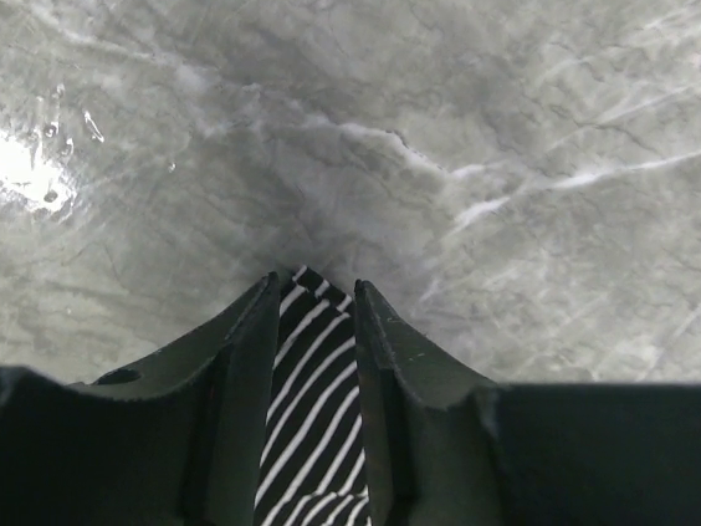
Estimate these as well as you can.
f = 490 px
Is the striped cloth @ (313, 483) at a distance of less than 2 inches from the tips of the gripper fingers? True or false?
False.

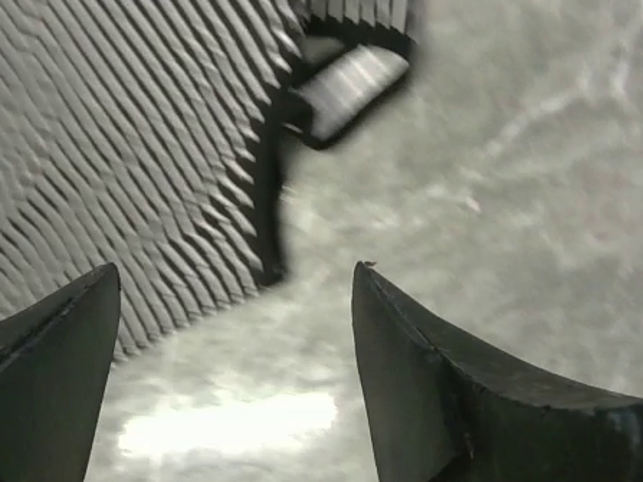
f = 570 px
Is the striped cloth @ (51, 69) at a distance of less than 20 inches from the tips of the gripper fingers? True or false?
True.

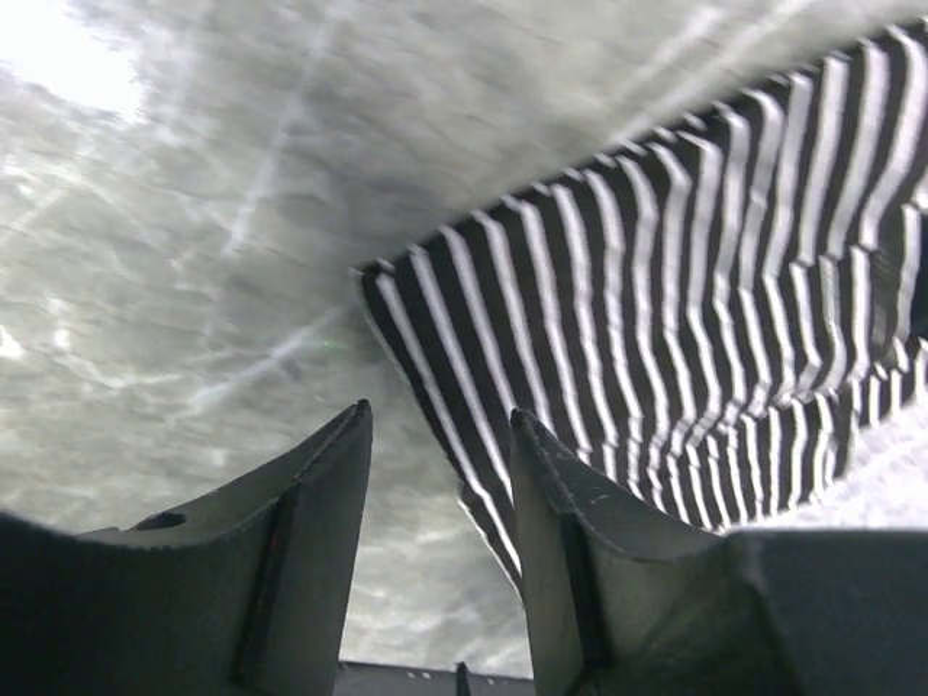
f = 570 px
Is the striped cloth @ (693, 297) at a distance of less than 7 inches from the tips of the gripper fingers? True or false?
True.

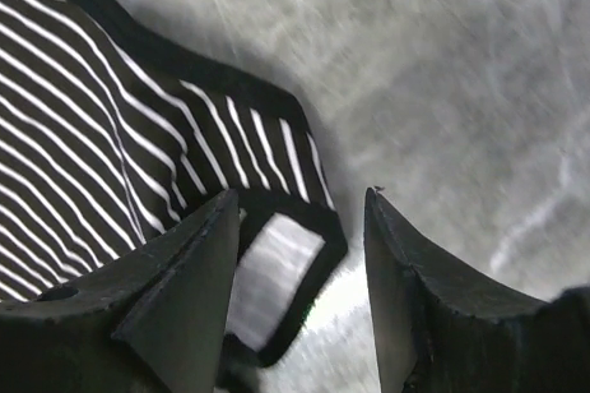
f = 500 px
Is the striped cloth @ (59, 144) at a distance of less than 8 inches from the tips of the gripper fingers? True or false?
True.

